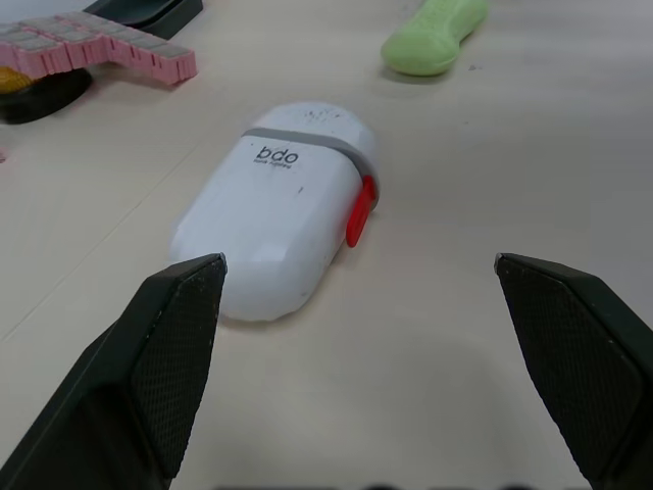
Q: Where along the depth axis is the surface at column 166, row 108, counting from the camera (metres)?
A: Approx. 0.295 m
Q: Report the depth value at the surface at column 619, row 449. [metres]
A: Approx. 0.061 m
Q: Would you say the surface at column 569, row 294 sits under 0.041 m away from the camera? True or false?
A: False
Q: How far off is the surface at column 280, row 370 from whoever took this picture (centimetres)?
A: Approx. 14.7 cm
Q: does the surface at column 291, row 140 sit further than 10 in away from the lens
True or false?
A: False
